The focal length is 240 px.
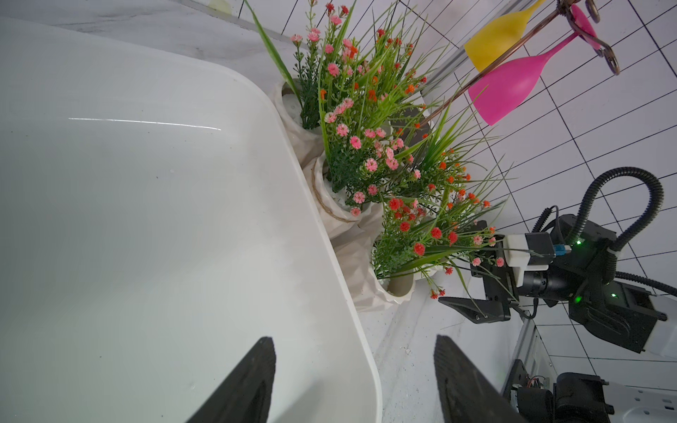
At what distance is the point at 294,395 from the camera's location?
232 mm

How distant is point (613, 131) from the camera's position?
528 mm

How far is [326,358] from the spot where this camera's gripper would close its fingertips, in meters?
0.18

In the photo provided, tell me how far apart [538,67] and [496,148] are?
0.31m

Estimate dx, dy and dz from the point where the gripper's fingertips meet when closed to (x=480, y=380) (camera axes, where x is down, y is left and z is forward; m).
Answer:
(-0.004, -0.039, -0.025)

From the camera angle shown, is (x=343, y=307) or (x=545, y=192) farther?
(x=545, y=192)

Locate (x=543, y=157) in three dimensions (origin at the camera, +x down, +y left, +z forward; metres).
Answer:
(-0.133, -0.504, 0.615)

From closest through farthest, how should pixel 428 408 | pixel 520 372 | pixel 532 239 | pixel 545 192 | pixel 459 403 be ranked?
pixel 459 403 < pixel 532 239 < pixel 428 408 < pixel 520 372 < pixel 545 192

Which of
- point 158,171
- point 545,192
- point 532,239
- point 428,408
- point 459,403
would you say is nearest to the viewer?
point 459,403

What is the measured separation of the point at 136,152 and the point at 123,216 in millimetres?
56

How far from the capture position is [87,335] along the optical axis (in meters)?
0.16

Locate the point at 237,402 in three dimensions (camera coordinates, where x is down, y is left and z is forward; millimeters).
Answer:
(49, 31, 65)

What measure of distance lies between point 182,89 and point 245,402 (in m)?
0.24

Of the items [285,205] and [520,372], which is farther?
[520,372]

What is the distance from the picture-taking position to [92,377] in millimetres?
157

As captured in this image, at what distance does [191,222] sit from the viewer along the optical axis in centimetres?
22.1

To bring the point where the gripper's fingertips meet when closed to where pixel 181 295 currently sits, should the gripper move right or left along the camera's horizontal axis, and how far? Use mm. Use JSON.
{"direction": "left", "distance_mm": 142}

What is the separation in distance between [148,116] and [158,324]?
0.567ft

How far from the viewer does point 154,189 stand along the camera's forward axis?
0.21 meters

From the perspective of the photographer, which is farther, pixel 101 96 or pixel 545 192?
pixel 545 192

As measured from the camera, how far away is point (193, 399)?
0.18m

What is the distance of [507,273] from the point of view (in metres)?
0.33

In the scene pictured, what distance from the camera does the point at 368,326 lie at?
1.045 feet

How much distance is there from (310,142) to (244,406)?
23.3 centimetres

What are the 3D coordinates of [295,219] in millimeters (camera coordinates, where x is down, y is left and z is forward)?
(7, 55, 247)

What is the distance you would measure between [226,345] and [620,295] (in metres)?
0.47

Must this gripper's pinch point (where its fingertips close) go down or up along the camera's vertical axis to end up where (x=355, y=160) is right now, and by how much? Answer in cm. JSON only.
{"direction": "up", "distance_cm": 9.4}
